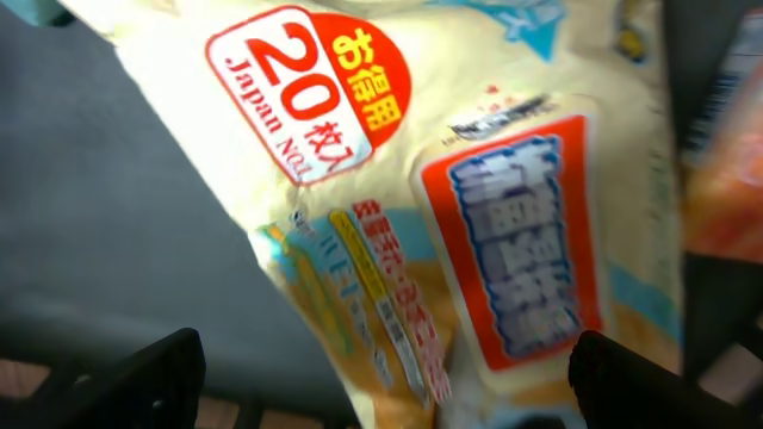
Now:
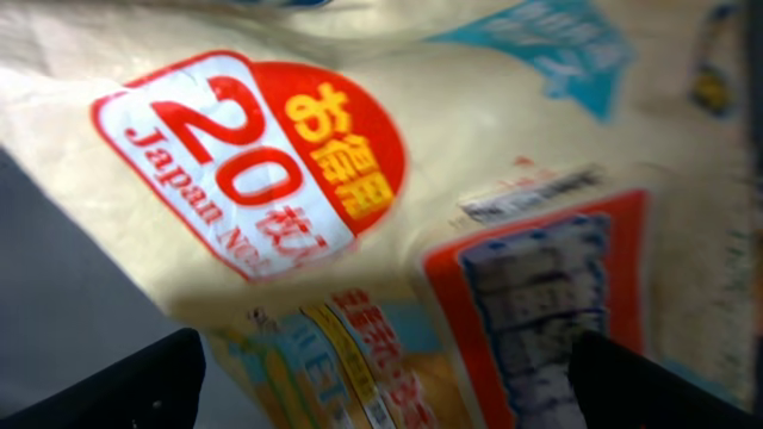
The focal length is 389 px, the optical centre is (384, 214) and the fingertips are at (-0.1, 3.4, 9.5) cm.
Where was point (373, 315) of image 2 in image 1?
[383, 225]
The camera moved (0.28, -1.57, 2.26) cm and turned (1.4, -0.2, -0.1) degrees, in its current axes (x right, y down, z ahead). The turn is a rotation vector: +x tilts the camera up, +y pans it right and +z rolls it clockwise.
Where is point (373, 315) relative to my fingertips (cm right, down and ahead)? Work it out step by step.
In image 1: (383, 225)
Lens distortion: small
With the camera's turn undone = (383, 225) rotated by (-1.4, 0.2, 0.1) degrees = (384, 235)
Parallax in y = 235 - 315 = -80 px
Pixels from centre = 235 - 214 = 21 px
Depth = (focal length * move down - pixels from centre * move ahead) / parallax = (389 * (-1.57) - 21 * 2.26) / (-80) = (-610.73 - 47.46) / (-80) = -658.19 / (-80) = 8.2 cm
Right of the camera = (x - centre x) * depth / focal length = (373 - 384) * 8.2 / 389 = -0.2 cm
Down from the camera = (y - centre y) * depth / focal length = (315 - 214) * 8.2 / 389 = 2.1 cm
From the fingertips = (right, down, depth) - fingertips = (-0.2, 2.1, 8.2) - (-0.1, 3.4, 9.5) = (-0.1, -1.3, -1.3) cm
Between the fingers? maybe
